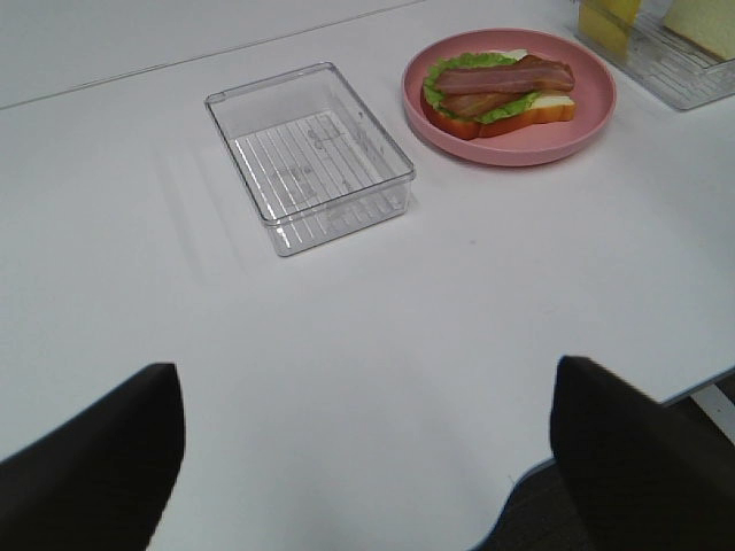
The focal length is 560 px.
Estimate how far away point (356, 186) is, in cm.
52.5
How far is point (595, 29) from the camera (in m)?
0.645
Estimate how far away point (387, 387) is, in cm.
39.1
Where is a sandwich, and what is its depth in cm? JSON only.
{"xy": [488, 94], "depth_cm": 54.7}
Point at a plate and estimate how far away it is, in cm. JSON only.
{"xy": [536, 144], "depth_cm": 54.8}
